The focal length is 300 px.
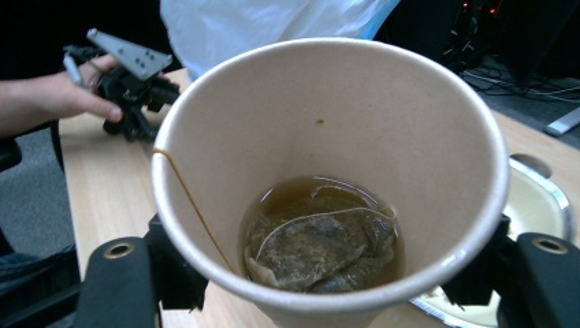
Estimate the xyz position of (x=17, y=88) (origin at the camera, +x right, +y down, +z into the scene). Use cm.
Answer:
(-34.3, -9.5, 37.3)

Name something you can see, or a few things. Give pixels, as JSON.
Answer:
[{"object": "wet teabag", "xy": [322, 249]}, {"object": "paper cup", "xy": [328, 185]}]

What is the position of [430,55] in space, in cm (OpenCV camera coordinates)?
(77.4, -59.7, 162.8)

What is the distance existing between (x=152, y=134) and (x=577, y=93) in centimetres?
215.3

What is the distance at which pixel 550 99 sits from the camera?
1.620 meters

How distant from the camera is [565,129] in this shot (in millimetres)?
1402

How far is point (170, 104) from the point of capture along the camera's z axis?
442 millimetres

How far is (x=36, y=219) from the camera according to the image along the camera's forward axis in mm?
1162

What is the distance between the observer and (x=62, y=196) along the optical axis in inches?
48.83

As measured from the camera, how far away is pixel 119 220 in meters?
0.340

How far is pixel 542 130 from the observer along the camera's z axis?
4.724ft

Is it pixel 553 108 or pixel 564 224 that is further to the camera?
pixel 553 108

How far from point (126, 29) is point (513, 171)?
0.819m

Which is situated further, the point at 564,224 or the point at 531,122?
the point at 531,122

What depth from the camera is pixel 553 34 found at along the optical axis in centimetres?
132.9

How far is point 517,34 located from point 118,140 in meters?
1.950

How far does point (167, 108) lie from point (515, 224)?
0.483 m

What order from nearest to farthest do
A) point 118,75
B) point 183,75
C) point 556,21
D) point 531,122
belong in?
point 118,75 → point 183,75 → point 556,21 → point 531,122
